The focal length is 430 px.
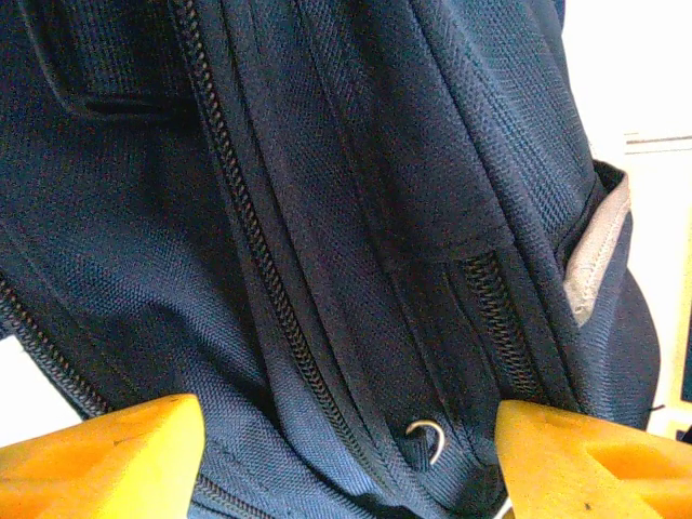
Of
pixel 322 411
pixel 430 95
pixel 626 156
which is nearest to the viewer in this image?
pixel 430 95

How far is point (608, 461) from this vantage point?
0.071 m

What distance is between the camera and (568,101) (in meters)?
0.096

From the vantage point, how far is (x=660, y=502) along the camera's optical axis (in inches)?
2.28

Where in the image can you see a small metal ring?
(429, 439)

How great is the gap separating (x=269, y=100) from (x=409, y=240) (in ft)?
0.129

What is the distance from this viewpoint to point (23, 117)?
3.15 inches

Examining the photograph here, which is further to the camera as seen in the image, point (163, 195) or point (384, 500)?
point (384, 500)

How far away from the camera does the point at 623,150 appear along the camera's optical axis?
70.2cm

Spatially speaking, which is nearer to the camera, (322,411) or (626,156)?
(322,411)

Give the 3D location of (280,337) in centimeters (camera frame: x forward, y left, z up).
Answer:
(9.3, 1.4, -1.6)

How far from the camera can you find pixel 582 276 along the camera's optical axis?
9.4 cm

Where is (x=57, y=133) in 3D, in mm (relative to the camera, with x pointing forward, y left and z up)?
(83, 56, 25)

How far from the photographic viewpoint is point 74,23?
75 mm

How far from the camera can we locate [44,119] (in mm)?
82

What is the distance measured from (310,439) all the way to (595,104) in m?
0.597

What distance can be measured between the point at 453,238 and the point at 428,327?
2.4 cm

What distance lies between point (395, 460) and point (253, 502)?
3.8 cm
